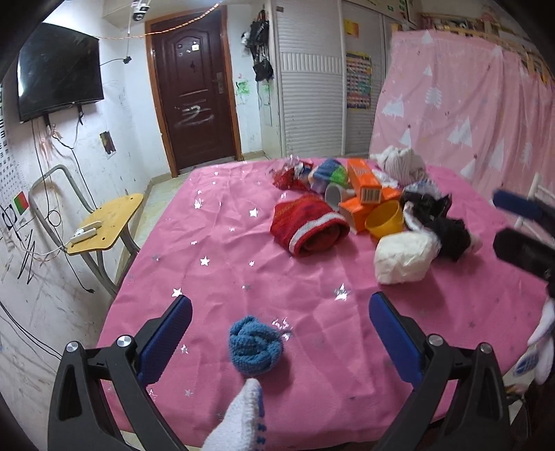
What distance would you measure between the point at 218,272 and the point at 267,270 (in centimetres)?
4.4

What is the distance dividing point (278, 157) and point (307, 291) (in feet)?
7.039

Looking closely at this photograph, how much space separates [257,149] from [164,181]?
122.4cm

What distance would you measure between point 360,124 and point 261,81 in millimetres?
1212

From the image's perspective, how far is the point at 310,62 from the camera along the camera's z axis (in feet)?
4.832

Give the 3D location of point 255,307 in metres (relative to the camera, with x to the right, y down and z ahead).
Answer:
(-0.018, 0.054, 0.155)

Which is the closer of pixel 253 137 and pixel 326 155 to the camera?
pixel 326 155

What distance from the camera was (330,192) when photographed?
0.799 feet

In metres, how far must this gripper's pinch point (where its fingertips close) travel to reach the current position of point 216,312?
0.058

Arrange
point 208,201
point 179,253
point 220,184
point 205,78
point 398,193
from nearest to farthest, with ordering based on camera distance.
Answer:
point 179,253 → point 398,193 → point 208,201 → point 220,184 → point 205,78

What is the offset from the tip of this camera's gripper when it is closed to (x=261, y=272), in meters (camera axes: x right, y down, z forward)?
(-0.015, -0.004, 0.051)

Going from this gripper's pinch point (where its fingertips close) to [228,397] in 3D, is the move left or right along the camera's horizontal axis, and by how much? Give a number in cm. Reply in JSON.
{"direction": "left", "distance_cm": 3.1}

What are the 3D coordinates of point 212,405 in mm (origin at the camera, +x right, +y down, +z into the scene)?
(-41, 105, 97)

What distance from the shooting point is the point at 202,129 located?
6.989ft

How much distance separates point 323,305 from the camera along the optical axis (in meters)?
0.151

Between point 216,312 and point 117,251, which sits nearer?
point 216,312

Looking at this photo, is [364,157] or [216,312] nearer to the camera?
[216,312]

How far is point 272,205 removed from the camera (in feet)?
0.858

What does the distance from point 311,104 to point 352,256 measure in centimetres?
204.9

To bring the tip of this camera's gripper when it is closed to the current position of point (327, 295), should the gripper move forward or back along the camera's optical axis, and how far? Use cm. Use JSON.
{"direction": "forward", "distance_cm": 2.7}

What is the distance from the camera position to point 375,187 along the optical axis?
203mm

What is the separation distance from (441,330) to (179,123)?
2.633 m

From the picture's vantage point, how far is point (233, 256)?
0.647 feet

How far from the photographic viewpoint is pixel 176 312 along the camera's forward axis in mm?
92

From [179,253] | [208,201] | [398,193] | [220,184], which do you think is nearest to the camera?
[179,253]

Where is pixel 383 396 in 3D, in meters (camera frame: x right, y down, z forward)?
(0.065, 0.100, 0.092)

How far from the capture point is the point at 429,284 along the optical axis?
154 mm
